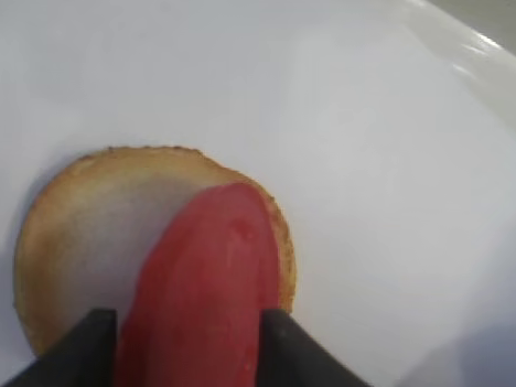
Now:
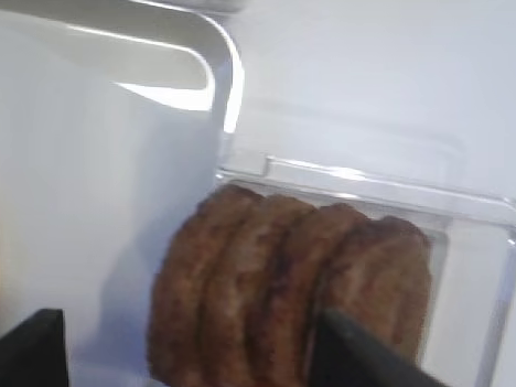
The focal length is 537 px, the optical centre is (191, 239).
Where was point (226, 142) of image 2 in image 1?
out of view
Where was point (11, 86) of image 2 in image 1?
[391, 98]
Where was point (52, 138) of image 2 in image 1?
[414, 182]
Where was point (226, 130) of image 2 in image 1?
out of view
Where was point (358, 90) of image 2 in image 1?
out of view
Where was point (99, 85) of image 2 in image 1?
[501, 135]
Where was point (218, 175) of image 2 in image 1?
out of view
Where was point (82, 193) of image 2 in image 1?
[421, 263]
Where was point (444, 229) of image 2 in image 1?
out of view
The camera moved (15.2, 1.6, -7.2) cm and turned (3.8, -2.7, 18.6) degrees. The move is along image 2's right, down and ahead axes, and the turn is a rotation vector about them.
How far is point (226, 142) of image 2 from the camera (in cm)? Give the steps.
In image 1: out of view, so can't triangulate
Depth ≈ 27.2 cm
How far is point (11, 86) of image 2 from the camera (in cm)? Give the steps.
In image 1: (391, 98)
Lens distortion: small
Corrected for the turn = (391, 98) rotated by (-3.8, 2.7, -18.6) degrees = (366, 73)
Parallax in x = 366 - 11 = 355 px
Pixels from centre = 366 - 191 = 175 px
Depth = (focal length · move right - pixels from centre · move ahead) / parallax = (537 · 15.2 - 175 · (-7.2)) / 355 = (8162.4 - (-1260)) / 355 = 9422.4 / 355 = 26.5 cm
